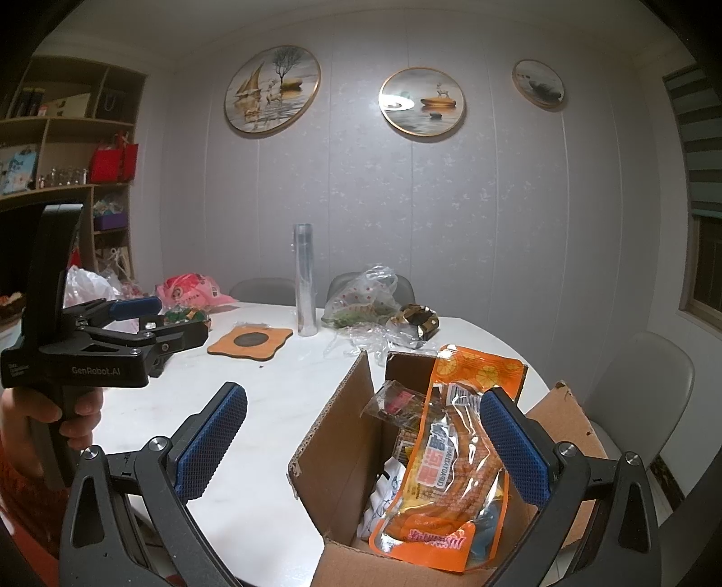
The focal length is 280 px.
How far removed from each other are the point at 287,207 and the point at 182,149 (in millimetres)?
912

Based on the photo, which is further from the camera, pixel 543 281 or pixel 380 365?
pixel 543 281

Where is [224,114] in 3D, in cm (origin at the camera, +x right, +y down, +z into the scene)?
(-78.4, -110.9, 117.7)

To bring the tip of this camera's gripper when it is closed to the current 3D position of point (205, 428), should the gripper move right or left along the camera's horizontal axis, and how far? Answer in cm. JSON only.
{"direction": "left", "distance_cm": 4.8}

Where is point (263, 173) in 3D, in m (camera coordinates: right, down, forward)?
(-0.496, -0.691, 1.257)

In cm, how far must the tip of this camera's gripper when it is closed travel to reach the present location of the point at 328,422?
5.2

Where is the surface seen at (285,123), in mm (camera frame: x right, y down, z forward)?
(-373, -922, 1144)

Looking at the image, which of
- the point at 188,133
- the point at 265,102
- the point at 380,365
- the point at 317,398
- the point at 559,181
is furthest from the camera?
the point at 188,133

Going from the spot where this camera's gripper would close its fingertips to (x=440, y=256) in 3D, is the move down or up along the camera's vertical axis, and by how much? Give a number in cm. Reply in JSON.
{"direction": "up", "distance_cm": 26.7}

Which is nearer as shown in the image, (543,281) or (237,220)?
(543,281)

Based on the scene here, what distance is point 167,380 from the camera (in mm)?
481

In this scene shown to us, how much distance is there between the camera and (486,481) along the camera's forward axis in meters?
0.14

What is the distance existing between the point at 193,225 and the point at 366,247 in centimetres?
107.1

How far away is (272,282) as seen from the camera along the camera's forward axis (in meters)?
1.19

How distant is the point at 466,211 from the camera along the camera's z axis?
1.14 m

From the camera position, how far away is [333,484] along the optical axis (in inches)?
6.19

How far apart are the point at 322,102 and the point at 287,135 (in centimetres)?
24.6

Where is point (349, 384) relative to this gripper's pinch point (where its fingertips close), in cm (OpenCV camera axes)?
(-0.9, 2.1, 7.2)

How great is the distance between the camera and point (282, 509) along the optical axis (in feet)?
0.81

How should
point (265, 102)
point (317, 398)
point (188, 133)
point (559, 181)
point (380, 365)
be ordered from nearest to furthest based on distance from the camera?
point (317, 398), point (380, 365), point (559, 181), point (265, 102), point (188, 133)

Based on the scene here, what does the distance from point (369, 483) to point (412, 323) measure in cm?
46.8

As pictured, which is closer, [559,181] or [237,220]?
[559,181]

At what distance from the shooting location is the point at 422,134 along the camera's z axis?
1.05m

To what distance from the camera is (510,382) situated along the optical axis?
7.65 inches

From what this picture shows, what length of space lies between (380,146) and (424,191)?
29.3cm

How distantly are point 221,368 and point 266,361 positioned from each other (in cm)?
10.5

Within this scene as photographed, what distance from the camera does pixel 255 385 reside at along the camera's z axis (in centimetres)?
49.9
